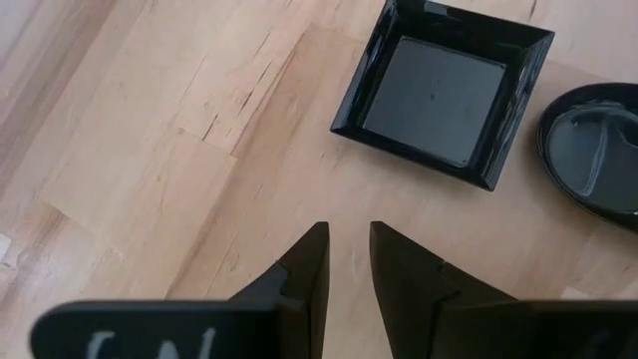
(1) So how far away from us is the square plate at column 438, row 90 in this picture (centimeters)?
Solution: 13.1
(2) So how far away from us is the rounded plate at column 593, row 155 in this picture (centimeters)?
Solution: 11.1
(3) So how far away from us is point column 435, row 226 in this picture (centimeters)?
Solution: 12.8
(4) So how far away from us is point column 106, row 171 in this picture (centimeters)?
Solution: 16.1
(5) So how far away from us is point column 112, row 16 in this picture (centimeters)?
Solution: 17.6
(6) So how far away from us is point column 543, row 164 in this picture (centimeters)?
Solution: 11.7
